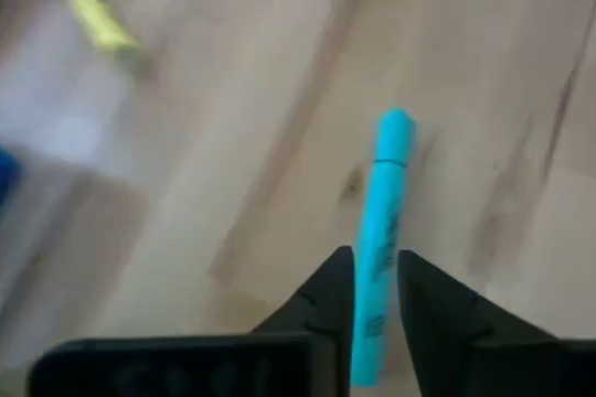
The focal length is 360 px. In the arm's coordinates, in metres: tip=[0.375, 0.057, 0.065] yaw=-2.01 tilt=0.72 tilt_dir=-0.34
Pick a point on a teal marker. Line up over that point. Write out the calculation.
Teal marker: pixel (376, 255)
Where the gripper would land: (380, 281)
Error right in the image ≈ -0.001 m
Error up in the image ≈ 0.011 m
Image right, in the arm's axes = (cos(yaw), sin(yaw)) = (cos(-2.01), sin(-2.01)) = (-0.425, -0.905)
Image up, in the arm's axes = (-sin(yaw), cos(yaw)) = (0.905, -0.425)
Move = error right · image right + error up · image up = -0.001 · (-0.425, -0.905) + 0.011 · (0.905, -0.425) = (0.010, -0.004) m
Goal = tip + move = (0.375, 0.057) + (0.010, -0.004) = (0.385, 0.053) m
Distance to move = √(0.010² + (-0.004)²) = 0.011 m
Lined up before moving (within 0.02 m)? 0.011 < 0.02, so yes
